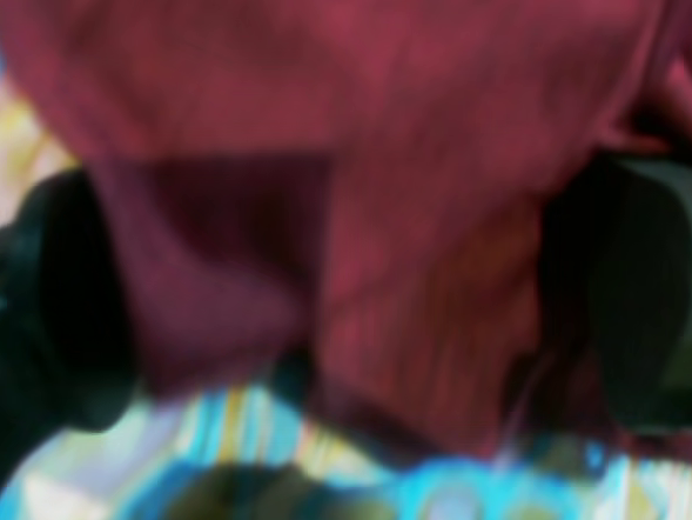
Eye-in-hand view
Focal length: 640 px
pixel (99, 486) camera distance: 0.120 metres
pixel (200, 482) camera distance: 0.125 metres
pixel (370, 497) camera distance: 0.136 metres
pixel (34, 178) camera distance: 0.108 metres
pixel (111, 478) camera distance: 0.120 metres
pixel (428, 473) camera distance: 0.139 metres
